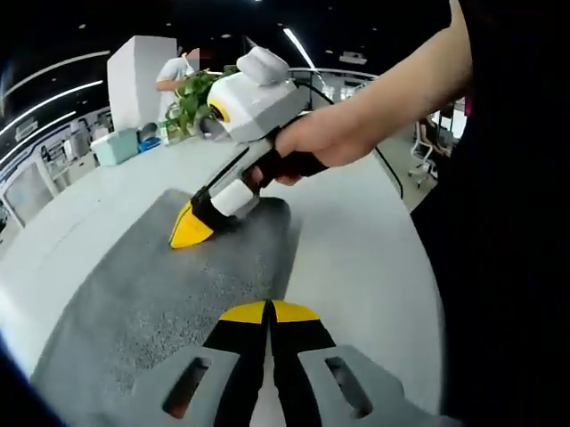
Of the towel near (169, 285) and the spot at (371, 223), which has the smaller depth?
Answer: The towel near (169, 285)
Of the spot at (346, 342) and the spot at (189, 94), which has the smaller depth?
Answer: The spot at (346, 342)
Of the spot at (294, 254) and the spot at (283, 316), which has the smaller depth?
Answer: The spot at (283, 316)
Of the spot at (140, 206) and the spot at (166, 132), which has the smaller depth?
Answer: The spot at (140, 206)
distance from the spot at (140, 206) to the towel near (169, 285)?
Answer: Approximately 194mm
